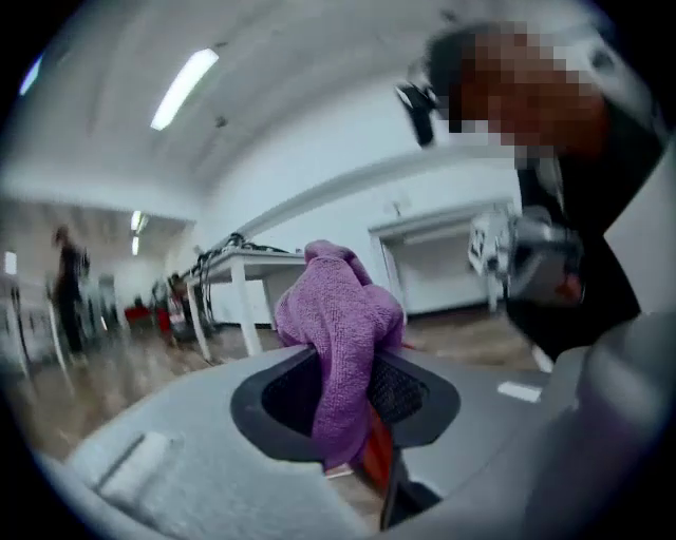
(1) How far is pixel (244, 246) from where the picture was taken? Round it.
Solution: 104 cm
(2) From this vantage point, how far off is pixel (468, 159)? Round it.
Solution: 104 cm
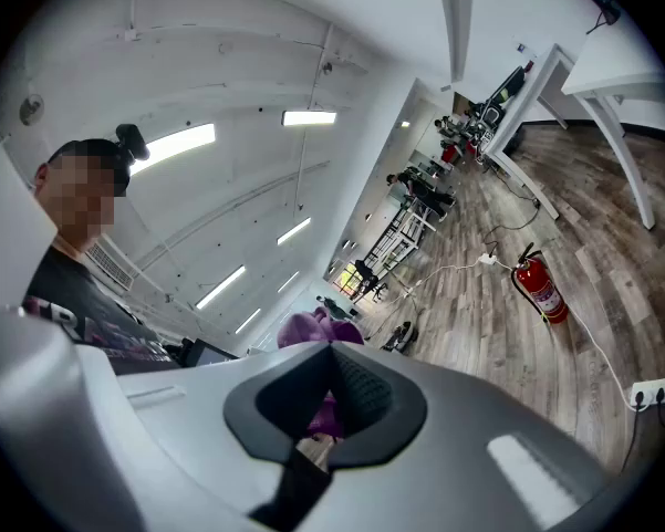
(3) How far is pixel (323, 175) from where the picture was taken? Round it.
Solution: 445 cm
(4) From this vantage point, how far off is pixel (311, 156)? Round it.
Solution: 349 cm
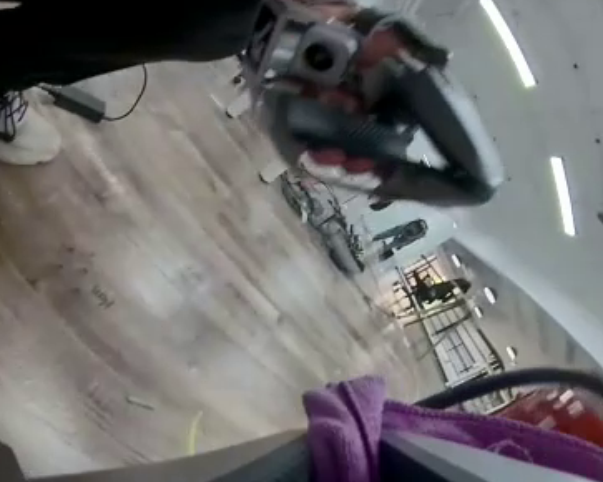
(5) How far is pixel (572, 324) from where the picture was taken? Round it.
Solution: 224 cm
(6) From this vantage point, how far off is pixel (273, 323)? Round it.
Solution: 62 cm
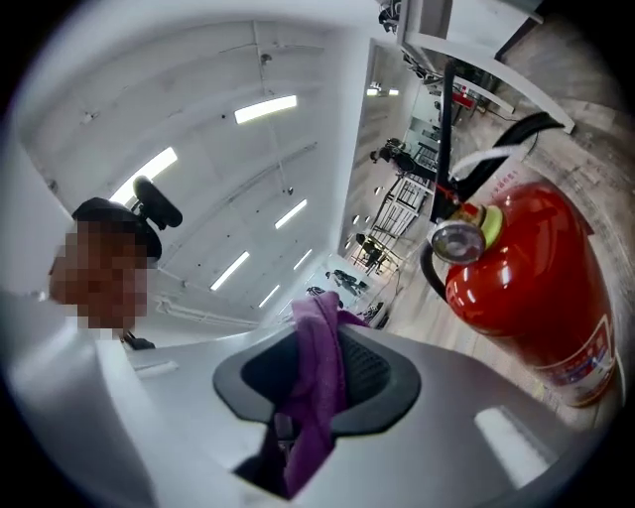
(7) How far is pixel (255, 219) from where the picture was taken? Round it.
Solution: 389 cm
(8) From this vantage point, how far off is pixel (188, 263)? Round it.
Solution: 278 cm
